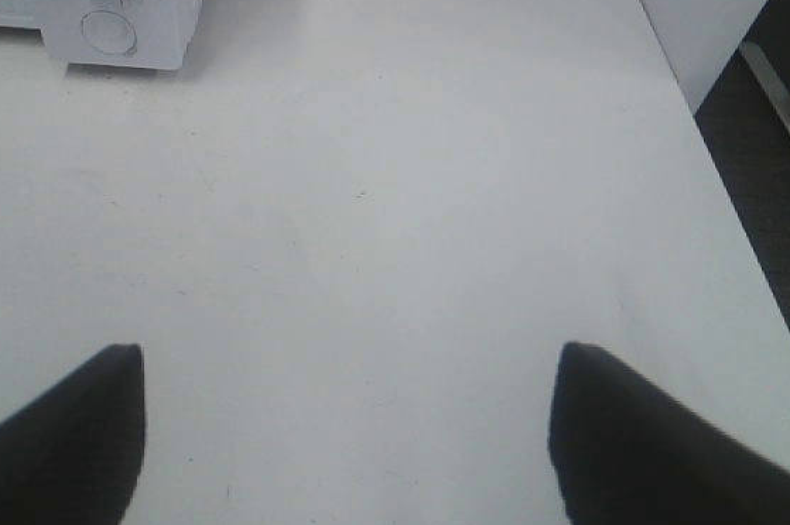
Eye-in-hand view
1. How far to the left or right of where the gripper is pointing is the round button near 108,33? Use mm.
left by 158
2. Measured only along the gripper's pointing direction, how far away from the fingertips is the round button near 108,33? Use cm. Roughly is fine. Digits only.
40
